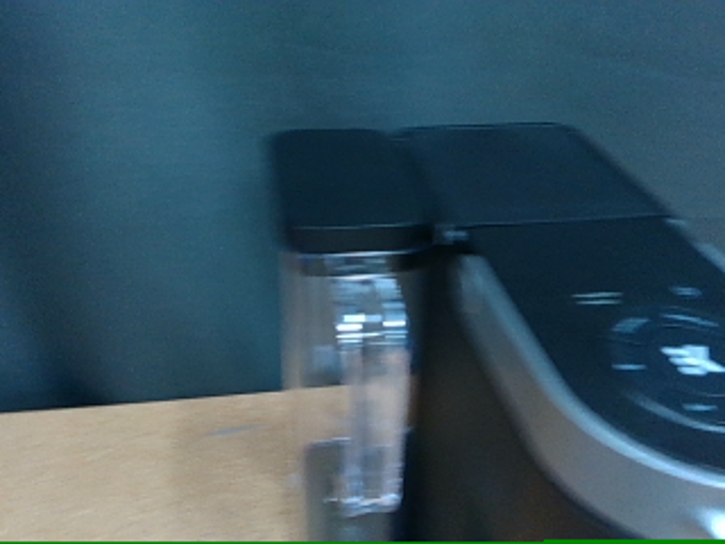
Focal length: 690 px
| distance from camera to the point at [69, 236] | 0.554 m |
| farther item, the point at [436, 345] vs the point at [32, 98] | the point at [32, 98] |
| the point at [306, 359] or the point at [227, 191] in front | the point at [306, 359] |
| the point at [288, 248] depth | 0.338 m |
| the point at [309, 311] distance from lens | 0.356 m |
